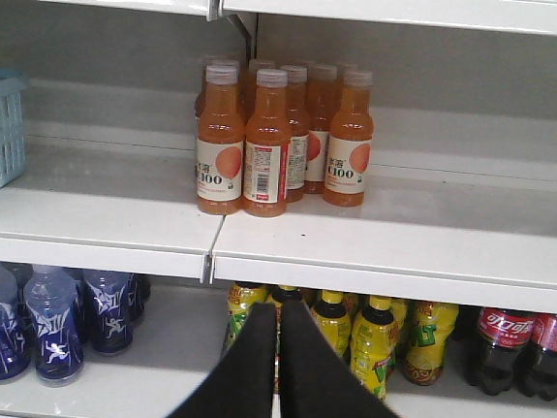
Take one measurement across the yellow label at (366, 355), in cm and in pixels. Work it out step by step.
Physical size ≈ 5.5 cm
Endpoints: (352, 352), (390, 360)
Size in pixels = √((390 − 352)² + (360 − 352)²) = 39 px
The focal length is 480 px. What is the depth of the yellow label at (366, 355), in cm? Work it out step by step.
Distance = focal length × physical size / size in pixels = 480 × 5.5 / 39 = 67.7 cm
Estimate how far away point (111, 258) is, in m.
0.588
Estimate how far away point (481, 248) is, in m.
0.641
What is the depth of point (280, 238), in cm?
62.9
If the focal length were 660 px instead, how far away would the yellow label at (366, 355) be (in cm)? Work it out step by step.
Distance = focal length × physical size / size in pixels = 660 × 5.5 / 39 = 93.1 cm
